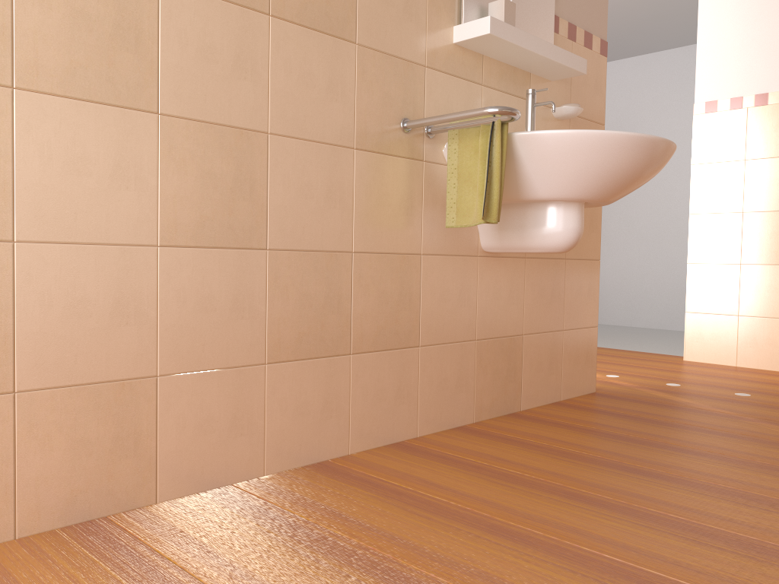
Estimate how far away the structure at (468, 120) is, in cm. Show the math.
Edges: (403, 130), (520, 114)
Actual size ≈ 31.6 cm
Size in the image = √((520 - 403)² + (130 - 114)²) = 118 px
Focal length ≈ 670 px
Depth = focal length × actual size / size in the image = 670 × 31.6 / 118 = 179.4 cm
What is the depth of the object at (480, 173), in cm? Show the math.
Edges: (475, 126), (474, 225)
Actual size ≈ 27.0 cm
Size in the image = √((475 - 474)² + (225 - 126)²) = 99 px
Depth = focal length × actual size / size in the image = 670 × 27.0 / 99 = 182.7 cm
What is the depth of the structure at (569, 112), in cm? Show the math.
Edges: (552, 114), (583, 108)
Actual size ≈ 11.1 cm
Size in the image = √((583 - 552)² + (114 - 108)²) = 32 px
Depth = focal length × actual size / size in the image = 670 × 11.1 / 32 = 232.4 cm
